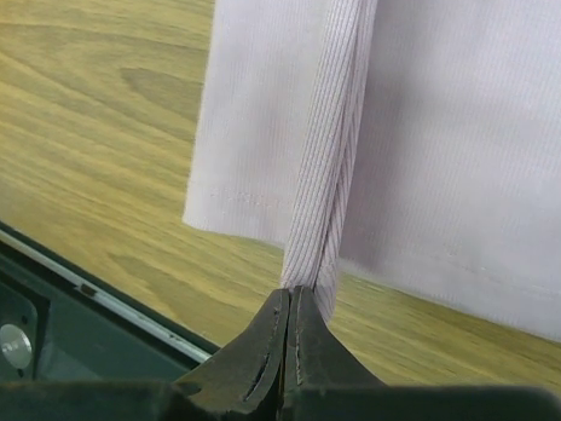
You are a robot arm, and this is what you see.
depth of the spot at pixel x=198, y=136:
218 millimetres.
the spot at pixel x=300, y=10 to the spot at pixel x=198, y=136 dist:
69 millimetres.
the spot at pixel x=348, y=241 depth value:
186 millimetres.
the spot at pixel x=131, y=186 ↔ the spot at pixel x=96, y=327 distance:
90 millimetres.
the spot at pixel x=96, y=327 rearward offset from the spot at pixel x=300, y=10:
90 millimetres.
